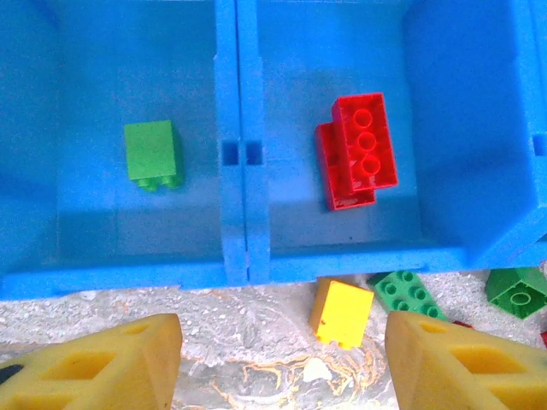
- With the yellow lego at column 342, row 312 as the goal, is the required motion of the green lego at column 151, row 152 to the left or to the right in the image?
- Right.
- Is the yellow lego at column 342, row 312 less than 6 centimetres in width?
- Yes.
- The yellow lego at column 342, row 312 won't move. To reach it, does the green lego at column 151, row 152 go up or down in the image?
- Down.
